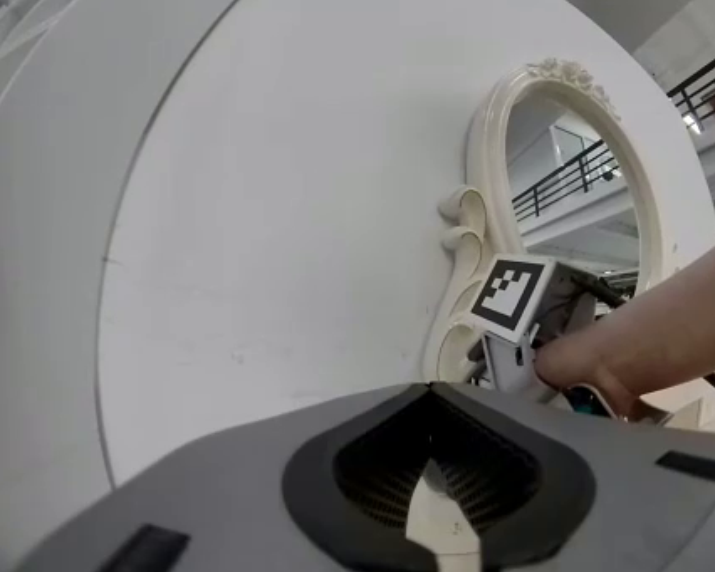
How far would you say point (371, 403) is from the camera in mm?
96

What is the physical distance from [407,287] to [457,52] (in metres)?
0.509

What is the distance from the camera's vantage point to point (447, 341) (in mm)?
300

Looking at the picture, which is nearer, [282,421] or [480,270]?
[282,421]

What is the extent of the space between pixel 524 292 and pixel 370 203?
26.3 centimetres

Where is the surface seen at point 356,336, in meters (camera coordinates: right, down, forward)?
(-0.002, 0.067, 0.342)

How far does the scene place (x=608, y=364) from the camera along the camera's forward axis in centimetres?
10.3

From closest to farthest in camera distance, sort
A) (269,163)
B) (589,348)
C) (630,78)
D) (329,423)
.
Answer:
(329,423)
(589,348)
(269,163)
(630,78)

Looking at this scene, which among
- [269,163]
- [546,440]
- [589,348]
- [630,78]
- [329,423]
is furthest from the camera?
[630,78]

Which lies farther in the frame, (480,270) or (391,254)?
(391,254)

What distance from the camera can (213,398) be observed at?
33.5 cm

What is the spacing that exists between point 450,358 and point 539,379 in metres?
0.173

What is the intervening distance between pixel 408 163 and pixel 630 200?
60.2 centimetres

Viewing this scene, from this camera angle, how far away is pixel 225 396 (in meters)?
0.335

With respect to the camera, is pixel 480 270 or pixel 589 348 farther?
pixel 480 270

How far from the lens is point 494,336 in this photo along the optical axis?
15.5 cm

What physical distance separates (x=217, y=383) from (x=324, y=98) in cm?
45.9

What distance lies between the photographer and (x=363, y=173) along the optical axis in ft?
1.171

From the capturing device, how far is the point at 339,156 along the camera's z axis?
35.9cm

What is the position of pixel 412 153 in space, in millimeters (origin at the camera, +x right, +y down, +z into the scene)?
(79, -209, 358)

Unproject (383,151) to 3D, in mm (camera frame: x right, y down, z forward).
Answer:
(33, -207, 359)

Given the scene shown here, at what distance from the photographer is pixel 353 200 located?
1.161ft

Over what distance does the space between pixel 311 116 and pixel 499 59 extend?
1.470 ft
